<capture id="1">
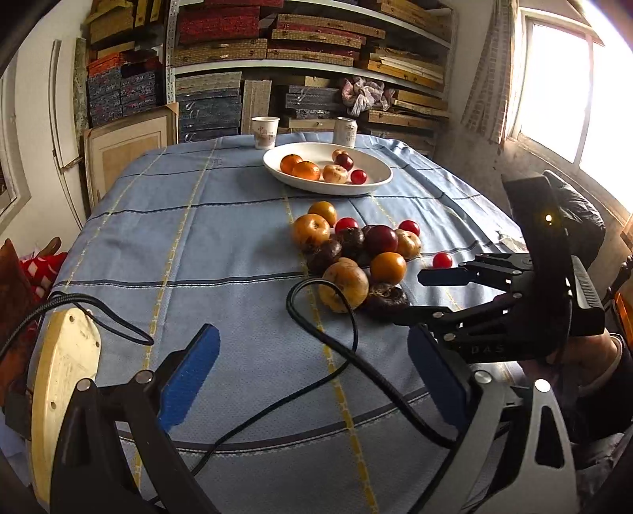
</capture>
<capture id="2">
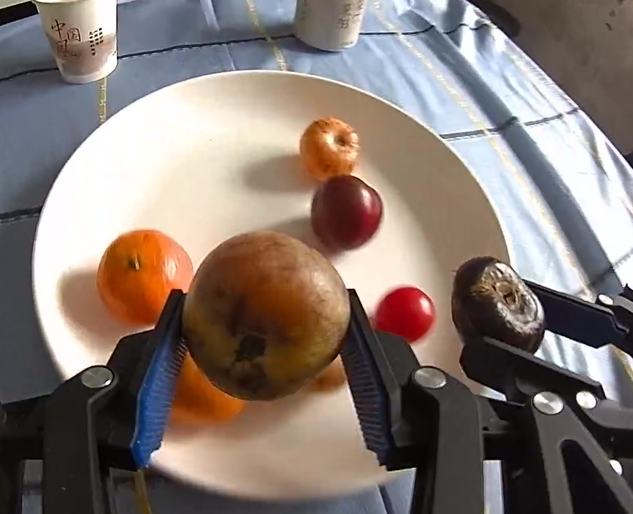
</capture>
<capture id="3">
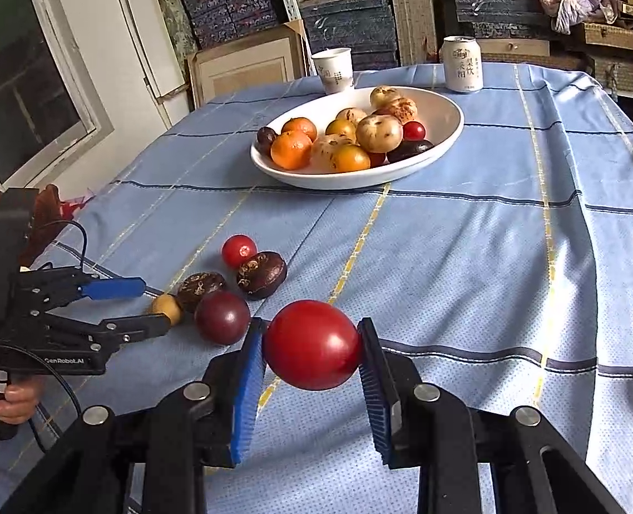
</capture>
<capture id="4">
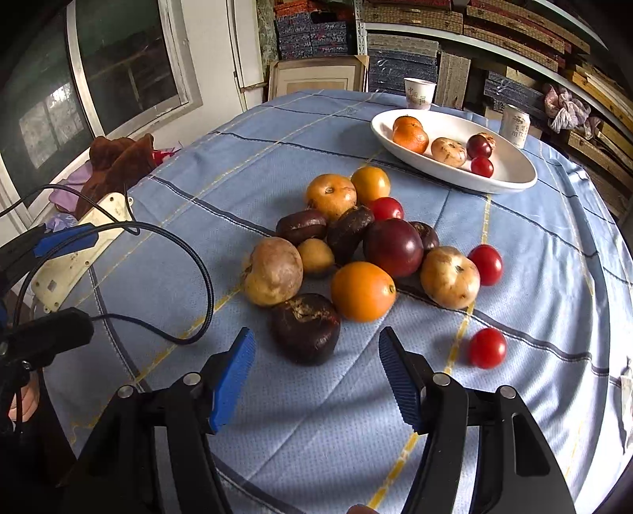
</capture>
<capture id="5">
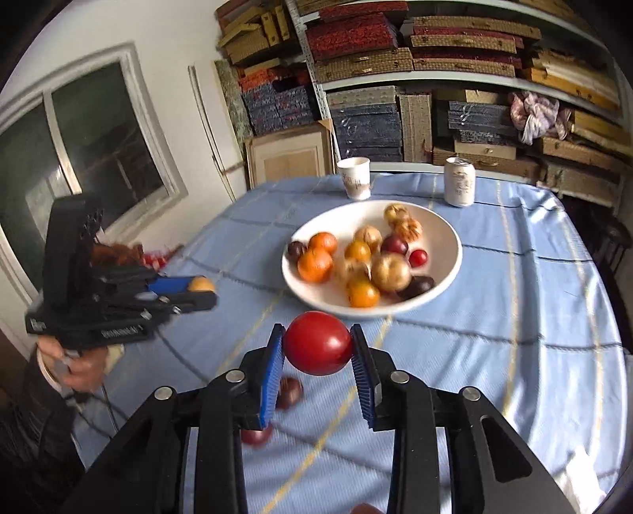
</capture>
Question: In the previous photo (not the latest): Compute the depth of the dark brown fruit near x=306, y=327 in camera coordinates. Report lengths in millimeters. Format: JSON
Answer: {"estimate_mm": 133}

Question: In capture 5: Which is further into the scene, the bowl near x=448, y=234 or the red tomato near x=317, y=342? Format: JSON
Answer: {"estimate": "bowl"}

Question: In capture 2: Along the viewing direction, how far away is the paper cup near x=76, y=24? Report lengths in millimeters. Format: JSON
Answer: {"estimate_mm": 227}

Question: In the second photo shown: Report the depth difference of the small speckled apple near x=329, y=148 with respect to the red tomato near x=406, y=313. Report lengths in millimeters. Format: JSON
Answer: {"estimate_mm": 44}

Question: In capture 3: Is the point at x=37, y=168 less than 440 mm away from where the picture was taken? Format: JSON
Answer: {"estimate": false}

